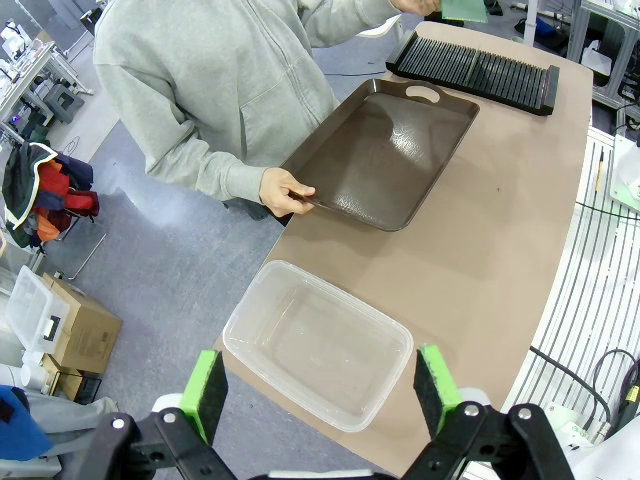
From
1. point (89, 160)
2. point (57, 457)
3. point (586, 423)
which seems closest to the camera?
point (586, 423)

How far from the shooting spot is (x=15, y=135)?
1.742 m

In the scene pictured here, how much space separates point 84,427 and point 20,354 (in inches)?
30.17

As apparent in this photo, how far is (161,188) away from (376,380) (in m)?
2.102

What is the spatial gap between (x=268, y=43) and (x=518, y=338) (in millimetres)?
778

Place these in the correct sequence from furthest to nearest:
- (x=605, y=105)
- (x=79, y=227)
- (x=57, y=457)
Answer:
(x=79, y=227) > (x=57, y=457) > (x=605, y=105)

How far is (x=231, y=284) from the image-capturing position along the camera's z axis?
1853 millimetres

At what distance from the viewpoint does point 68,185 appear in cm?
194.6

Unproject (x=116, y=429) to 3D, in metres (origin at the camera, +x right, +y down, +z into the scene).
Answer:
(-0.061, 0.055, 0.086)

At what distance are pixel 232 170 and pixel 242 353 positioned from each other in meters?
0.356

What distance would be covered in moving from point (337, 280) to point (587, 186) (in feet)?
2.442

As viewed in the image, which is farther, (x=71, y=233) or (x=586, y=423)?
(x=71, y=233)

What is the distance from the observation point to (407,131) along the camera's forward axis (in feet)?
2.364

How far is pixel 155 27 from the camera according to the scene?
53.2 centimetres

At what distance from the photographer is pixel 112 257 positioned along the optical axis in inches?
86.27

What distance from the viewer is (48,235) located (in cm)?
197.2

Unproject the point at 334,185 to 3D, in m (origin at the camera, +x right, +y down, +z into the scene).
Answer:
(0.029, -0.120, 0.717)

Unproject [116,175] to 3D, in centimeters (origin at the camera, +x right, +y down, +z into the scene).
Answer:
(-159.5, -54.8, 250.0)

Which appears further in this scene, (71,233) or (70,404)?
(71,233)

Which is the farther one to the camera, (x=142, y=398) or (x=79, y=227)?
(x=79, y=227)

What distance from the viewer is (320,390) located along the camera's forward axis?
27.08 inches

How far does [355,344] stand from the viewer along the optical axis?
2.304ft

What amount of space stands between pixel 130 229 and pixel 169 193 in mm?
375
